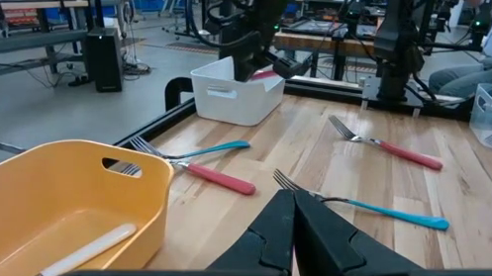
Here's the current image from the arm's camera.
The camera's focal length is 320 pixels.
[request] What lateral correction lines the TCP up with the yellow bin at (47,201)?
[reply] 22.2 cm to the left
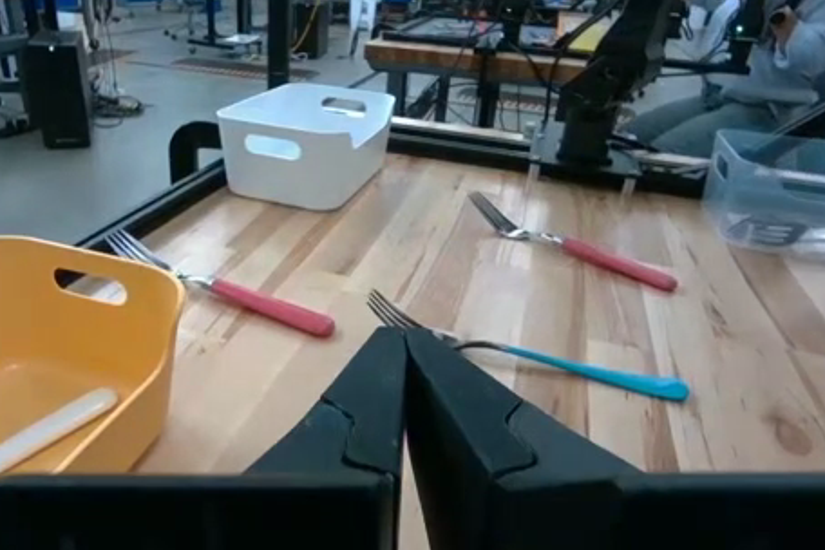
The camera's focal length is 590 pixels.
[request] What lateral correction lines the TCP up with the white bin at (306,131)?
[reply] 5.4 cm to the left
